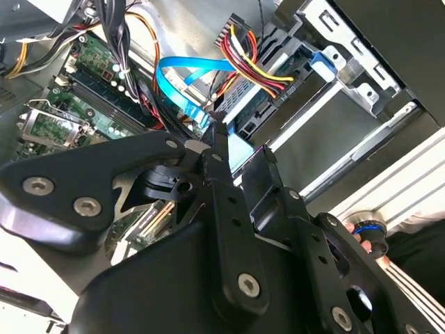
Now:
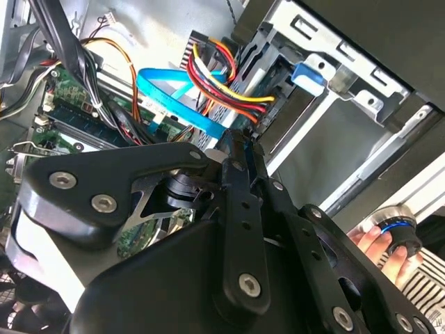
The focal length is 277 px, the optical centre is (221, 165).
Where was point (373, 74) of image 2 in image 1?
[376, 68]
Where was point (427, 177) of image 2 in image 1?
[401, 188]
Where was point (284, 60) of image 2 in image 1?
[304, 50]
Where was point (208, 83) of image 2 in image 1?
[240, 59]
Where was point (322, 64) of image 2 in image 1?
[336, 55]
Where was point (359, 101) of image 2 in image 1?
[360, 92]
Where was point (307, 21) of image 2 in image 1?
[332, 16]
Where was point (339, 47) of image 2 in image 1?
[353, 42]
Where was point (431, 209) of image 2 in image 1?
[401, 218]
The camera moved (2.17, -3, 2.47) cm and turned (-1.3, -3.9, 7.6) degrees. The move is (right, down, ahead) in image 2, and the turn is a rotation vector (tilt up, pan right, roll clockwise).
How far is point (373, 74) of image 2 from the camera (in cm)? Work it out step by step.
Same point in image 1: (376, 68)
Lens distortion: small
Corrected for the turn = (376, 68) rotated by (1.3, 3.9, -7.6) degrees = (388, 35)
Parallax in y = 35 - 74 = -39 px
Pixels from centre = 35 - 165 = -130 px
Depth = (focal length × move down - pixels from centre × move ahead) / parallax = (277 × (-3) - (-130) × 2.47) / (-39) = (-831 - (-321.1)) / (-39) = -509.9 / (-39) = 13.1 cm
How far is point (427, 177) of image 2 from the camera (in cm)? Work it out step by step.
Same point in image 1: (401, 188)
Lens distortion: small
Corrected for the turn = (401, 188) rotated by (1.3, 3.9, -7.6) degrees = (430, 156)
Parallax in y = 156 - 177 = -21 px
Pixels from centre = 156 - 165 = -9 px
Depth = (focal length × move down - pixels from centre × move ahead) / parallax = (277 × (-3) - (-9) × 2.47) / (-21) = (-831 - (-22.23)) / (-21) = -808.77 / (-21) = 38.5 cm
